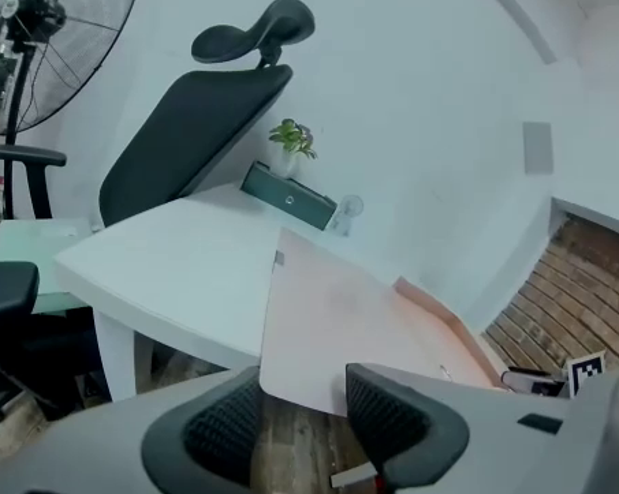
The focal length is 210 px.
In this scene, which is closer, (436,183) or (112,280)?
(112,280)

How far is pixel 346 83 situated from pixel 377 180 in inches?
12.64

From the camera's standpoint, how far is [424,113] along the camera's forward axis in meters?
0.590

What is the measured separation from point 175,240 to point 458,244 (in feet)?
3.180

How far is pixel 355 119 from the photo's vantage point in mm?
588

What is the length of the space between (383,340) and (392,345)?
0.013m

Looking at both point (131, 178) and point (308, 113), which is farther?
point (308, 113)

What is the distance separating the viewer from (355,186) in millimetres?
663

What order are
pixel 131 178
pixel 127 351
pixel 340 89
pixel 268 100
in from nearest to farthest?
pixel 127 351
pixel 268 100
pixel 131 178
pixel 340 89

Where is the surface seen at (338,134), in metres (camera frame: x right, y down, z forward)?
(0.090, -0.350, 0.601)

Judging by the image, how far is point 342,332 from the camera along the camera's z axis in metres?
0.160

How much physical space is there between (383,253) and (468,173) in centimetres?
46.0

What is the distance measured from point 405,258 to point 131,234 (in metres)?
0.827

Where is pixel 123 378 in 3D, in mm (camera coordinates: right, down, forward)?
(-218, 150, 159)

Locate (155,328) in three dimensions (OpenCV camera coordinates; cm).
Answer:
(-9.1, 4.6, 9.7)

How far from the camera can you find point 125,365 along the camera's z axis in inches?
5.92

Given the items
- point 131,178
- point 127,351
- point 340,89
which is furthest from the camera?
point 340,89

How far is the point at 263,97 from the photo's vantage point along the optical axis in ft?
0.748

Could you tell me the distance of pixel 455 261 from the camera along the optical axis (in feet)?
2.638

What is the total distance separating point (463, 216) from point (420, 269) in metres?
0.284

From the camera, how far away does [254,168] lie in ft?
1.539

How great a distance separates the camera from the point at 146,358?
0.579 ft
